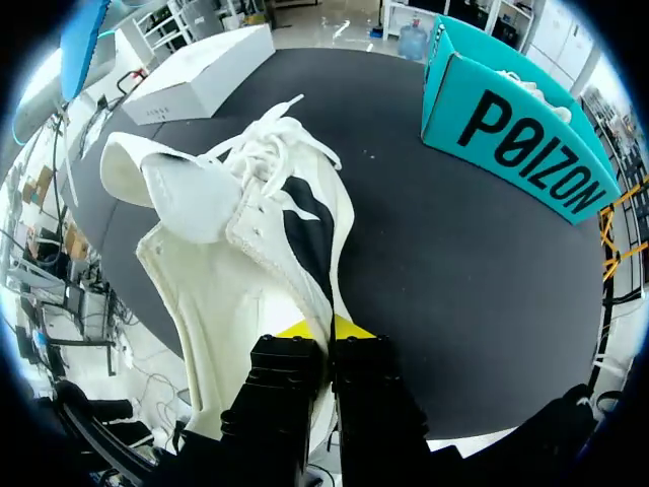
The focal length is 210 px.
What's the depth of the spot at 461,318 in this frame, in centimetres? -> 20.5 centimetres.
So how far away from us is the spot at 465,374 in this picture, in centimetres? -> 18.2 centimetres.
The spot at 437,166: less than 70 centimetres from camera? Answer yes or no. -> Yes.
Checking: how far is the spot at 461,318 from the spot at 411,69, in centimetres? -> 49.3 centimetres.
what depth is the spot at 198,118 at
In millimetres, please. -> 341 millimetres.
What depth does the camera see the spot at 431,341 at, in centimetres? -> 20.2 centimetres.
